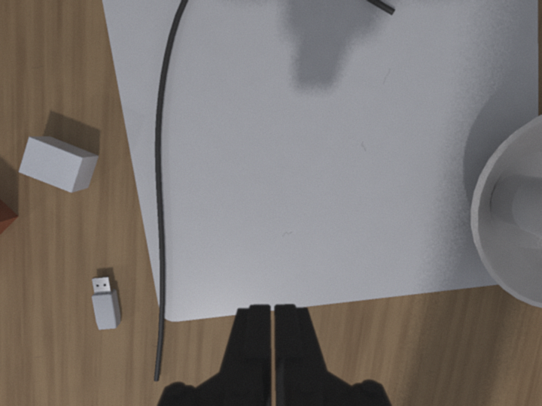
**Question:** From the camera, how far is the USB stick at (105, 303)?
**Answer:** 27.7 cm.

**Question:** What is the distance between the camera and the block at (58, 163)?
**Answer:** 24.6 cm.

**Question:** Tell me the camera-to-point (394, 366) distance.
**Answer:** 29.7 cm.

